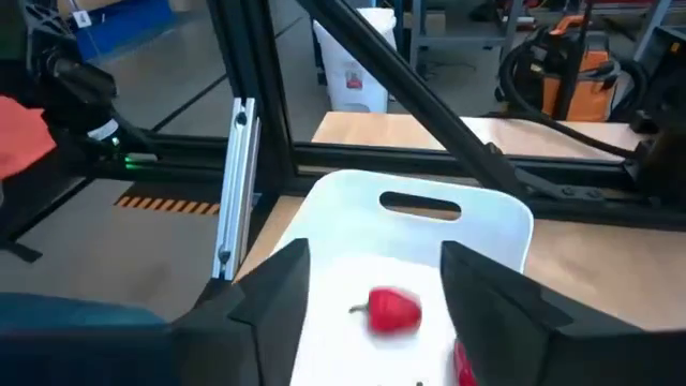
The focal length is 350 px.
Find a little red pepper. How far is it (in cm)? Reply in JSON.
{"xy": [391, 307], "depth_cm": 23.3}
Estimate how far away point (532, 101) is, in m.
1.754
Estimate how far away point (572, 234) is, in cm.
29.8
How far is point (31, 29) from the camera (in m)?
0.325
